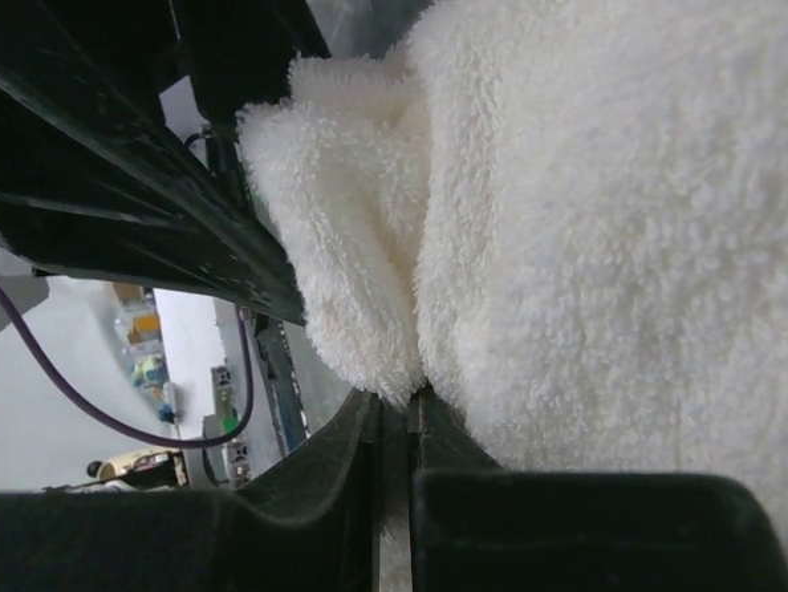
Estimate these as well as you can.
Measured at the fingertips, my distance to the white towel at 626,202 is 8.5 centimetres.
